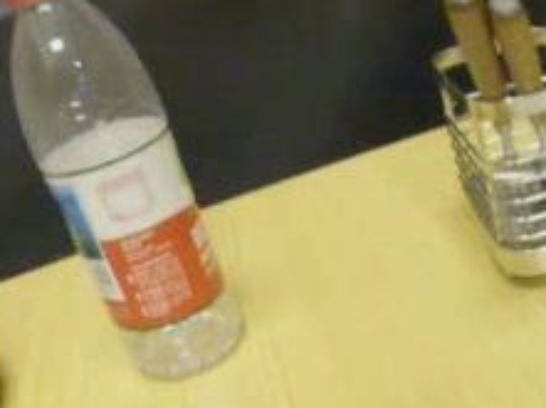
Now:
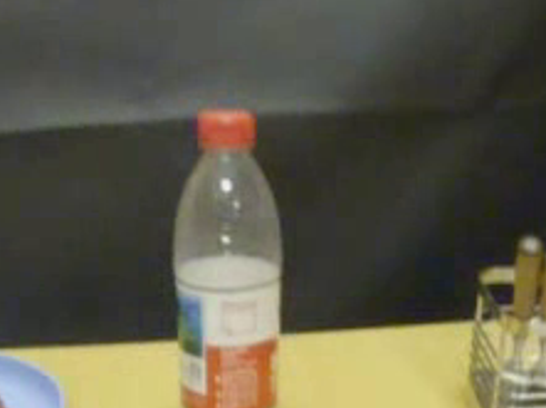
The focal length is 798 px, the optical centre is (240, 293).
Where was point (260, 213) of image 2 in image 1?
[117, 63]
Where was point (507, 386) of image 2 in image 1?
[508, 190]
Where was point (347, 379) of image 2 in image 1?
[320, 228]
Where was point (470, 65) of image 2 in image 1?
out of view
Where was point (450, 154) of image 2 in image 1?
out of view
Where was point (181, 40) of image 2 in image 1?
out of view
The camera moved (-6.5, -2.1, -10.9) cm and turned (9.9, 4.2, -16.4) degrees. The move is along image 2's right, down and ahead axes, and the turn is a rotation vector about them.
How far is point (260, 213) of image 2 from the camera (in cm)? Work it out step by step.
Same point in image 1: (117, 63)
Lens distortion: too large to triangulate
Depth by eye ≈ 44.3 cm
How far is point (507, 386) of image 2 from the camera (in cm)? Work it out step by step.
Same point in image 1: (508, 190)
Lens distortion: too large to triangulate
Depth by eye ≈ 47.5 cm
